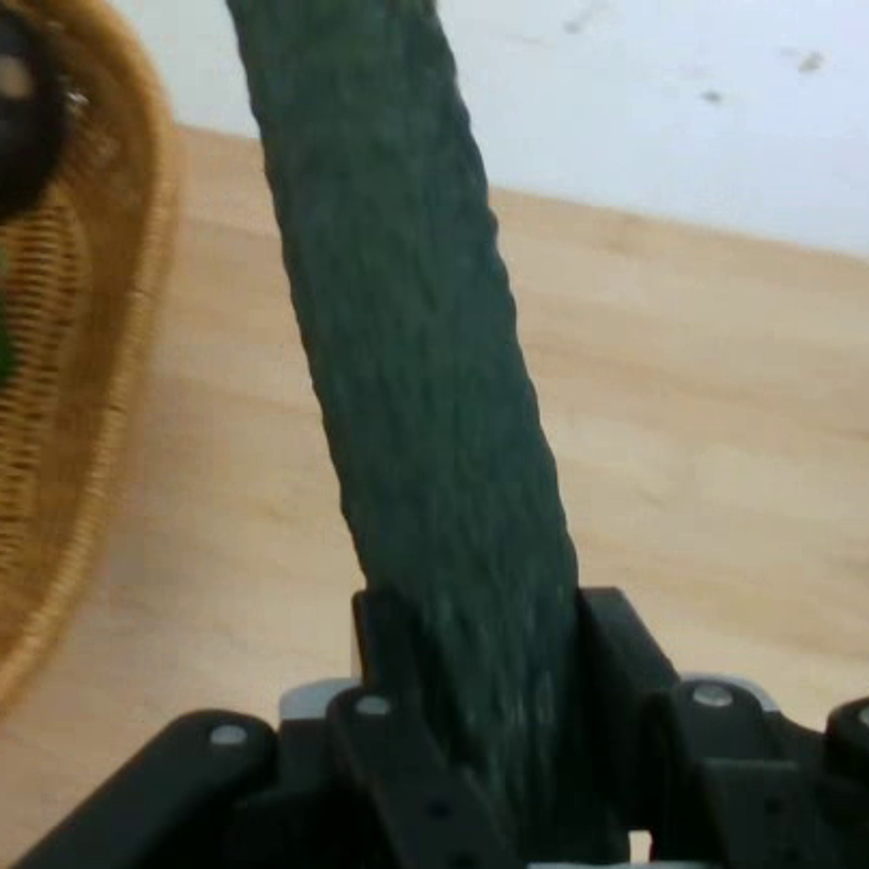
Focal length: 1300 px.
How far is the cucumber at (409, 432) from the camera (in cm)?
19.5
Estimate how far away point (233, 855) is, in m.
0.139
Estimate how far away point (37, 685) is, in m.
0.468
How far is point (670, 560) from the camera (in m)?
0.477
